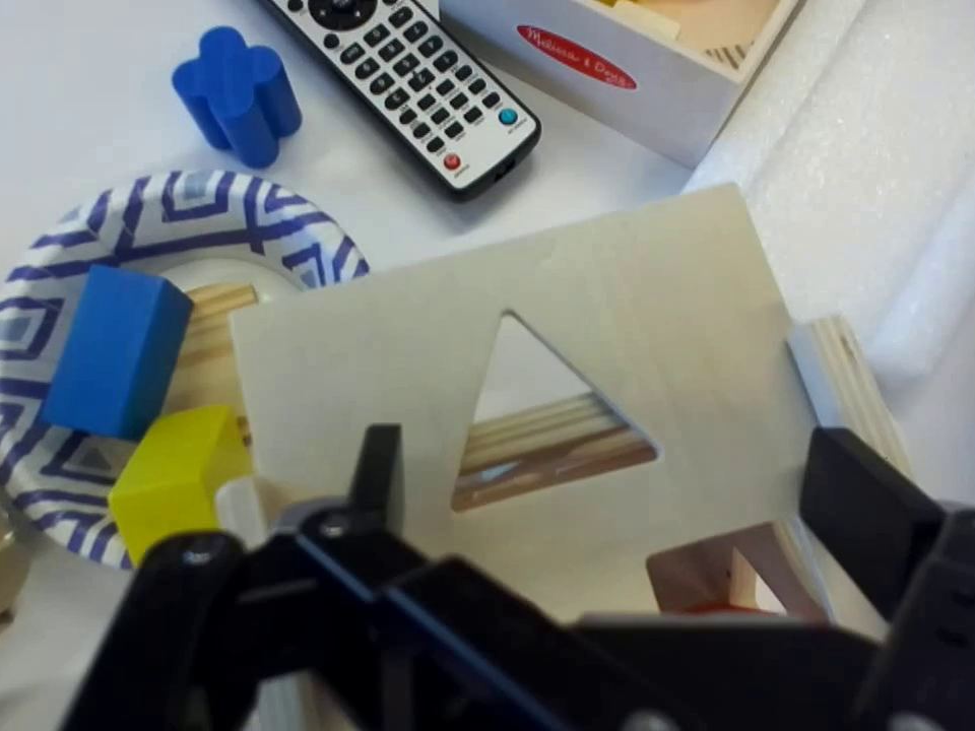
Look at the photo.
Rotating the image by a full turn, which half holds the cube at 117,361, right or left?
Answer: left
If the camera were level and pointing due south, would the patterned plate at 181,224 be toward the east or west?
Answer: east
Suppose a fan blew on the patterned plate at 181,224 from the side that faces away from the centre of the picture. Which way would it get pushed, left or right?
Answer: right
